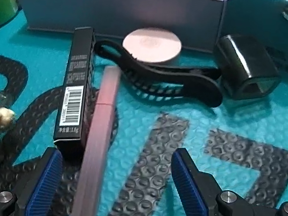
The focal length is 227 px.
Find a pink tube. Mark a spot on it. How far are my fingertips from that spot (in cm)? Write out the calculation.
Where the fingertips would meet: at (118, 153), depth: about 12.9 cm
Pink tube: at (99, 149), depth: about 13.7 cm
Ahead = object depth - fingertip depth = 13.7 - 12.9 = 0.8 cm
Right of the fingertips: about -1.2 cm
Down from the fingertips: about 0.0 cm
Total distance = sqrt(ahead^2 + right^2 + down^2) = sqrt(0.8^2 + (-1.2)^2 + 0.0^2) = 1.4 cm
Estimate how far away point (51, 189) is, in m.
0.098
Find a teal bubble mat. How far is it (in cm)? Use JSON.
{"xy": [236, 176], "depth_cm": 12.4}
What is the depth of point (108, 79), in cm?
17.6
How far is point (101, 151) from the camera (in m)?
0.137
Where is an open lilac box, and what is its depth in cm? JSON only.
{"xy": [121, 13], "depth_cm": 20.5}
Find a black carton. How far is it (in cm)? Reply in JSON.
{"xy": [75, 94], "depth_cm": 15.1}
